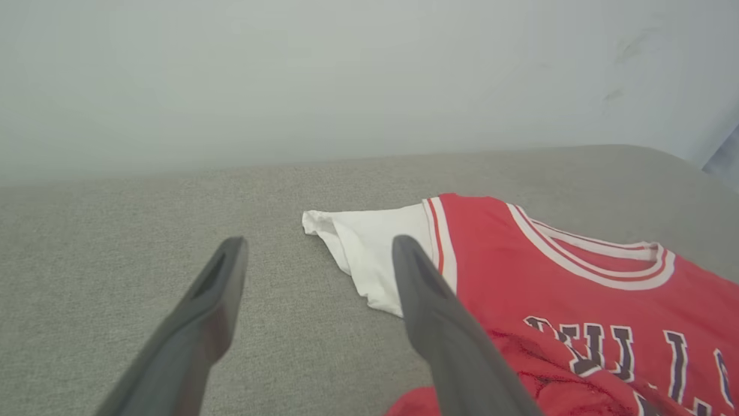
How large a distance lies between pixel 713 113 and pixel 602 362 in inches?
40.98

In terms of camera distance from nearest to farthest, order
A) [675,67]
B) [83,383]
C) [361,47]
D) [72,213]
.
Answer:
[83,383] → [72,213] → [361,47] → [675,67]

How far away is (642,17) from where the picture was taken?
0.67 metres

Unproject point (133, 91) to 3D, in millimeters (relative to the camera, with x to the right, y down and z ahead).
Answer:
(-304, -152, 449)

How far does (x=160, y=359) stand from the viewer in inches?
2.44

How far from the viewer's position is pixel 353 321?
260 mm

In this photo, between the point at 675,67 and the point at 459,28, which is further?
the point at 675,67

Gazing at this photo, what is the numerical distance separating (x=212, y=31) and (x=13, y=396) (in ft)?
1.38

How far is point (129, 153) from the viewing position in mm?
494

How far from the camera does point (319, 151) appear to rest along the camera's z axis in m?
0.60

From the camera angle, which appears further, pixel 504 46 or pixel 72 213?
pixel 504 46

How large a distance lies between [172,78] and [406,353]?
0.44m

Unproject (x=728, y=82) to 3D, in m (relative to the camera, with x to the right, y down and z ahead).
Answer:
(0.830, -0.290, 0.895)

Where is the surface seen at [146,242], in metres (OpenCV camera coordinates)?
(-0.187, 0.028, 0.290)

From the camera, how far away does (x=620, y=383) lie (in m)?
0.22

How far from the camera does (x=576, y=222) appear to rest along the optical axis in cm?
40.0

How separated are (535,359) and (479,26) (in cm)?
49.9

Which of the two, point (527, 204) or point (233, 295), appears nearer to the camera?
point (233, 295)

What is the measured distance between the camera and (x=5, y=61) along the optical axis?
378 mm

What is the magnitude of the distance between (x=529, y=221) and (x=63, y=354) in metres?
0.39

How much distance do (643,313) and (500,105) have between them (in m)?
0.47

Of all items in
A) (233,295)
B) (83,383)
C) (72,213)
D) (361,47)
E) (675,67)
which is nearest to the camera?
(233,295)

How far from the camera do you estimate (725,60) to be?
831mm
